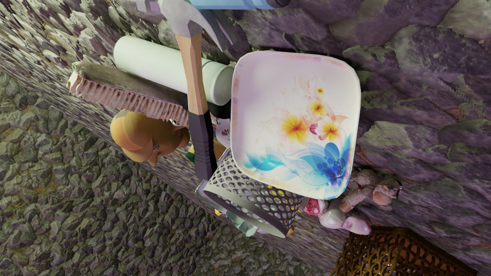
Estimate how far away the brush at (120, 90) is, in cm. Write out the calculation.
Opposite edges: (69, 77), (187, 112)
Real size across the line of sight ≈ 23.8 cm
Size in pixels = √((187 − 69)² + (112 − 77)²) = 123 px
Focal length ≈ 350 px
Depth = focal length × real size / size in pixels = 350 × 23.8 / 123 = 67.7 cm
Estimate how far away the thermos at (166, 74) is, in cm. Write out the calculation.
Opposite edges: (113, 49), (231, 88)
Real size across the line of sight ≈ 21.4 cm
Size in pixels = √((231 − 113)² + (88 − 49)²) = 124 px
Depth = focal length × real size / size in pixels = 350 × 21.4 / 124 = 60.4 cm
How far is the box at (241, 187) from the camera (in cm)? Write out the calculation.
Opposite edges: (215, 171), (290, 226)
Real size across the line of sight ≈ 22.3 cm
Size in pixels = √((290 − 215)² + (226 − 171)²) = 93 px
Depth = focal length × real size / size in pixels = 350 × 22.3 / 93 = 83.9 cm
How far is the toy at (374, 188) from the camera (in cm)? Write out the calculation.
Opposite edges: (343, 198), (397, 197)
Real size across the line of sight ≈ 9.8 cm
Size in pixels = √((397 − 343)² + (198 − 197)²) = 54 px
Depth = focal length × real size / size in pixels = 350 × 9.8 / 54 = 63.5 cm
